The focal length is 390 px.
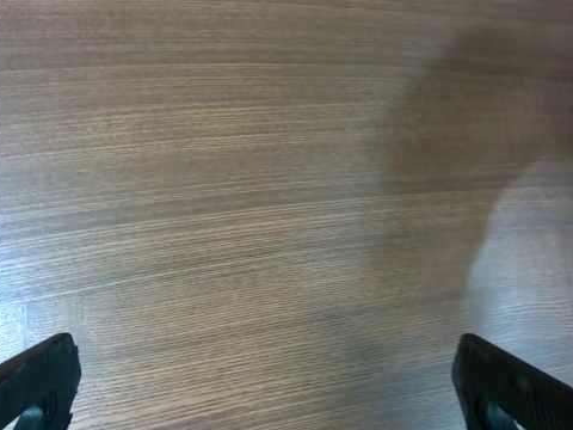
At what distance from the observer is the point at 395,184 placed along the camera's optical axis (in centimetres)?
36.4

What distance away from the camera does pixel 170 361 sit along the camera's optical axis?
0.936ft

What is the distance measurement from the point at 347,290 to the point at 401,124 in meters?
0.169

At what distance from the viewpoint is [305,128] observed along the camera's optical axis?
353 mm

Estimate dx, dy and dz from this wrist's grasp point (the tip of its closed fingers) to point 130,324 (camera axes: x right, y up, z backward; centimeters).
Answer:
(-11.1, -4.8, -18.9)

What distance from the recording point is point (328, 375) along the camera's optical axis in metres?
0.312

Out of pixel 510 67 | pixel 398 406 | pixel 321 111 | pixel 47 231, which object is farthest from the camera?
pixel 510 67

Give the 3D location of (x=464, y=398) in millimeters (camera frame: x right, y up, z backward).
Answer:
(42, -43, -93)

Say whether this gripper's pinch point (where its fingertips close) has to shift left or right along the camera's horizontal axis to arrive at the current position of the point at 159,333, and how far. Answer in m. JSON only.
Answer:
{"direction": "left", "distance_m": 0.091}

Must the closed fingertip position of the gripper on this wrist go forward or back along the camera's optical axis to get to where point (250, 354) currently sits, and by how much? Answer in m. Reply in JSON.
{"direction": "forward", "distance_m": 0.205}

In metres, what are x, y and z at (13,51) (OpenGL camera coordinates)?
(-0.223, 0.133, -0.304)

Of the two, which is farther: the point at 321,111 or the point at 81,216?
the point at 321,111

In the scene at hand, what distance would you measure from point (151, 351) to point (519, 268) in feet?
1.120

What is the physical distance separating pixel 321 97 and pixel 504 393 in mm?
321

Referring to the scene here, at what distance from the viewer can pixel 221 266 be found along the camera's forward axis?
309mm

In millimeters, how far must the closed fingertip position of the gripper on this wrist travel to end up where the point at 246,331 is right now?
218

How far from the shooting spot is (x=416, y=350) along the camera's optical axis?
335mm

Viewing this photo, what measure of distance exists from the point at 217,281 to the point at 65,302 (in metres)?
0.113

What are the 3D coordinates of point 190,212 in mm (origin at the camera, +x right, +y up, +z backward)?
(-78, 2, -312)

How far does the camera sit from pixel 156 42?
13.22 inches

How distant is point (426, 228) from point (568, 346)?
0.581 ft

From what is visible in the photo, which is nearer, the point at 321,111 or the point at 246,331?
the point at 246,331

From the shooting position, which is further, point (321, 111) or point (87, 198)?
point (321, 111)

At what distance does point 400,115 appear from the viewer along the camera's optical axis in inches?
15.00

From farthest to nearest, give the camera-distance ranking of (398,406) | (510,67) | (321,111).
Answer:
(510,67), (321,111), (398,406)

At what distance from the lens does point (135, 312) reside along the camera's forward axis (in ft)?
0.940

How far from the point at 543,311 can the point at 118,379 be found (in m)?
0.380
